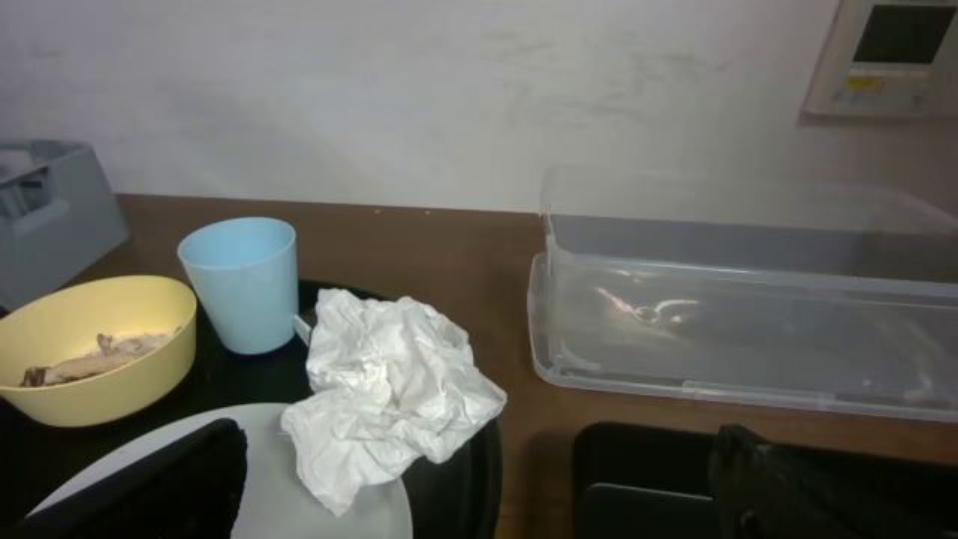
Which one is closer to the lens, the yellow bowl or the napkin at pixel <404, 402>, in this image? the napkin
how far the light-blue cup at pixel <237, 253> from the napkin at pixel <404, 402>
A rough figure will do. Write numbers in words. twenty centimetres
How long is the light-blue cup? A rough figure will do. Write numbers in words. ten centimetres
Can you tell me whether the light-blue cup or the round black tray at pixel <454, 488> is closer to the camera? the round black tray
